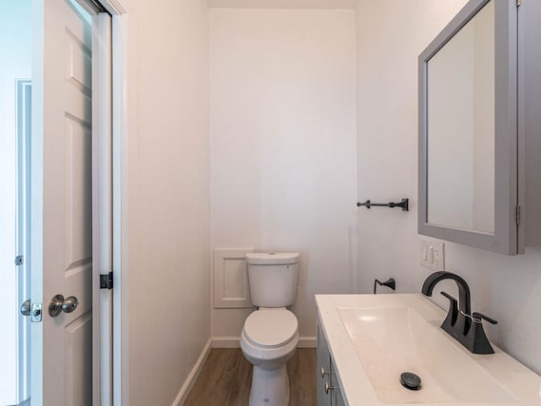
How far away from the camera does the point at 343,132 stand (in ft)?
6.89

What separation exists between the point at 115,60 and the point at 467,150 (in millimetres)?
1326

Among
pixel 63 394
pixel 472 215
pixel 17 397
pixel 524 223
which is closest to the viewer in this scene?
pixel 524 223

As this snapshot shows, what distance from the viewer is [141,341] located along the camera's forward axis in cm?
115

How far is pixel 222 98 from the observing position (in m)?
2.14

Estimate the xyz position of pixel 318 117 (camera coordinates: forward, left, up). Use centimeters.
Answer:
(211, -41, 72)

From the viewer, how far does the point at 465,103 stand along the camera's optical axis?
2.49 feet

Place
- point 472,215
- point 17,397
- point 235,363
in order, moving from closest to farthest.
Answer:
point 472,215 → point 17,397 → point 235,363

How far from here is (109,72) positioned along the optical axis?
40.5 inches

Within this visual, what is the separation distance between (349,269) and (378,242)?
58 cm

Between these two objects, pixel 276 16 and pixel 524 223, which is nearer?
pixel 524 223

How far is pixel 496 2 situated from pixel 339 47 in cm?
170

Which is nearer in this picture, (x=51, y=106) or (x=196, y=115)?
(x=51, y=106)

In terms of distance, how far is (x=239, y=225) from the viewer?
7.04ft

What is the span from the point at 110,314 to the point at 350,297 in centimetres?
99

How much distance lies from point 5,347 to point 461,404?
2.14 meters

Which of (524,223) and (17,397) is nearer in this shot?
(524,223)

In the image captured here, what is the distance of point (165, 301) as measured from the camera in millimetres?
1374

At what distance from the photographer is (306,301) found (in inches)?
83.1

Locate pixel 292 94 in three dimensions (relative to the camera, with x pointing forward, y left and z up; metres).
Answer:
(2.11, -0.19, 0.91)

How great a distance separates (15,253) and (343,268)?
2.15m

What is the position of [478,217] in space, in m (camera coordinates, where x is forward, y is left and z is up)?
(0.69, -0.59, -0.04)

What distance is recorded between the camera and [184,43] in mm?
1636
